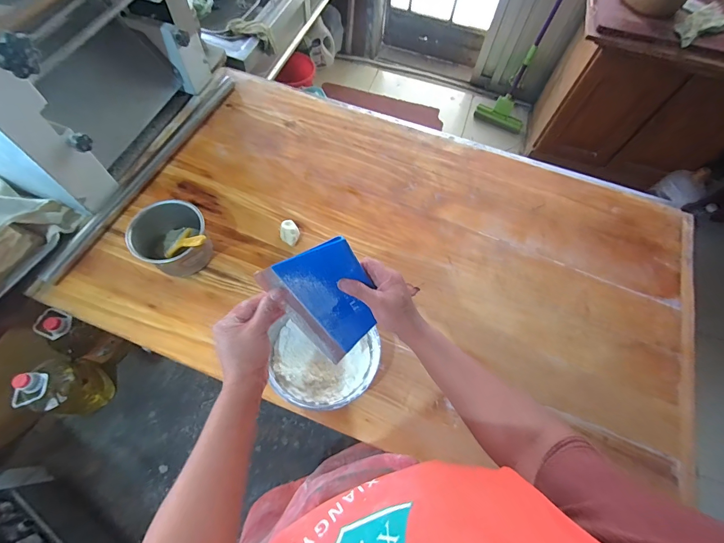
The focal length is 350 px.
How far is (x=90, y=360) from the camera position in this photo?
131.2 centimetres

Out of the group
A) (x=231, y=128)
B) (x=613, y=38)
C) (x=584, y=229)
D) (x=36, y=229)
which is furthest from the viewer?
(x=613, y=38)

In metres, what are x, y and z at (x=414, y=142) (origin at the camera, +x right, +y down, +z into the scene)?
(0.137, -0.342, 0.931)

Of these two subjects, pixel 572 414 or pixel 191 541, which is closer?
pixel 191 541

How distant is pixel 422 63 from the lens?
2533mm

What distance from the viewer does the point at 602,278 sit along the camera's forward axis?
0.793m

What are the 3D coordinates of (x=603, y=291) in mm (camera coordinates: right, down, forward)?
(522, 44, 762)

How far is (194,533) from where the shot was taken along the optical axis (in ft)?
1.058

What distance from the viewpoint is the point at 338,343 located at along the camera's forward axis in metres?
0.536

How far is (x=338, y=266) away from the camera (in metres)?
0.474

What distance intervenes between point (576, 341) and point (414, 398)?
362 mm

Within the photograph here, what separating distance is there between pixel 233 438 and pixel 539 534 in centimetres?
29.7

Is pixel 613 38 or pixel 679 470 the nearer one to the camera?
pixel 679 470

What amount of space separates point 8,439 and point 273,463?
37.79 inches

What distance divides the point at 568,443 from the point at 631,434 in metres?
0.421

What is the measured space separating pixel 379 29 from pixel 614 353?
7.856 feet

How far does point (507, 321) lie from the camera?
2.400ft

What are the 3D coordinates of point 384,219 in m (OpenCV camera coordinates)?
(0.053, -0.120, 0.822)

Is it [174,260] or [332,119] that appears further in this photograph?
[332,119]

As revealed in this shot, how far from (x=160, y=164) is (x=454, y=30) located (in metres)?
2.206

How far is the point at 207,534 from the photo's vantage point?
0.327 meters

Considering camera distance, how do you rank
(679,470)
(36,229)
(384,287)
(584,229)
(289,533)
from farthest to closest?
(584,229) > (36,229) > (679,470) > (384,287) > (289,533)

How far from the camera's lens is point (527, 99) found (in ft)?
7.068
